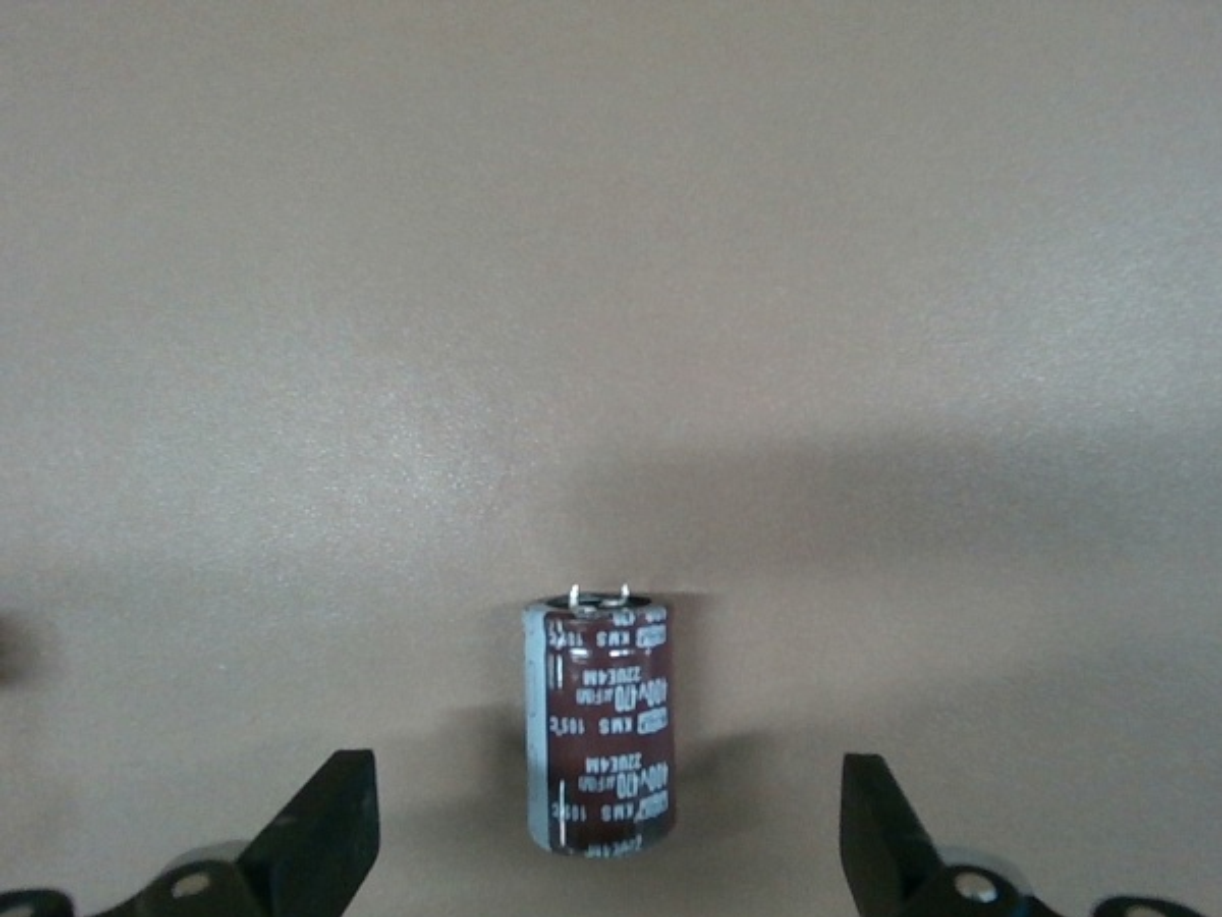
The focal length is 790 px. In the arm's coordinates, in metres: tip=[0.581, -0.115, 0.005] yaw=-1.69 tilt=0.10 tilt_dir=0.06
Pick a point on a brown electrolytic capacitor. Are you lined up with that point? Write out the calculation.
Brown electrolytic capacitor: pixel (605, 722)
Where the gripper would land: (608, 796)
Gap right in the picture: about 0.002 m
Gap up in the picture: about 0.020 m
Picture right, in the arm's axes = (cos(yaw), sin(yaw)) = (cos(-1.69), sin(-1.69)) = (-0.119, -0.993)
Picture up, in the arm's axes = (-sin(yaw), cos(yaw)) = (0.993, -0.119)
Move = gap right * picture right + gap up * picture up = 0.002 * (-0.119, -0.993) + 0.020 * (0.993, -0.119) = (0.020, -0.004) m
Goal = tip + move = (0.581, -0.115) + (0.020, -0.004) = (0.601, -0.119) m
Distance to move = sqrt(0.020^2 + (-0.004)^2) = 0.02040 m
Lined up (within 0.02 m)? 0.02040 >= 0.02, so no
